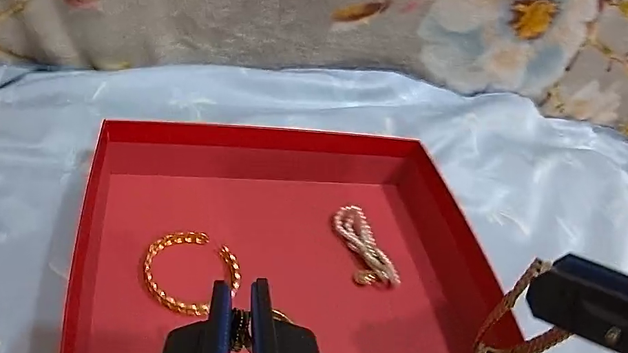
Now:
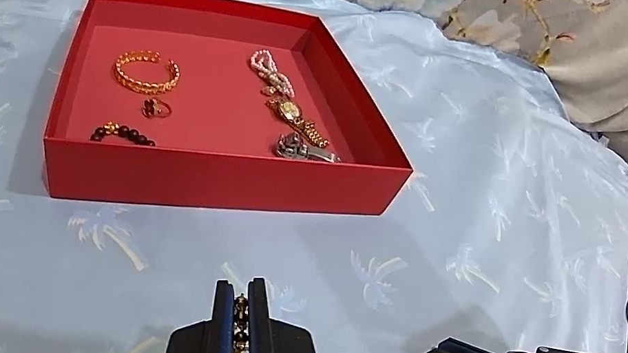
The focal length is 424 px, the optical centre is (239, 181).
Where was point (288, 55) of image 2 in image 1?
[379, 193]
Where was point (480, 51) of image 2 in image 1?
[577, 127]
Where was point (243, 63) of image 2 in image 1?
[323, 223]
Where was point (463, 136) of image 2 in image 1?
hidden
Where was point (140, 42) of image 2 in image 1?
[176, 204]
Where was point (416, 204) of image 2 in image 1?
out of view
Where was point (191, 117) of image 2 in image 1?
hidden
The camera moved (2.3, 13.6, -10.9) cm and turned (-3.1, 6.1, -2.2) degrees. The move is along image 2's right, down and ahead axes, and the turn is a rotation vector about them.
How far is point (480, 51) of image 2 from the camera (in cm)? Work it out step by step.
In image 1: (577, 127)
Lens distortion: too large to triangulate
Depth by eye: about 60.2 cm
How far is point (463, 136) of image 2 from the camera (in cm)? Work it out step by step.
In image 1: hidden, so can't triangulate
Depth by eye: about 42.4 cm
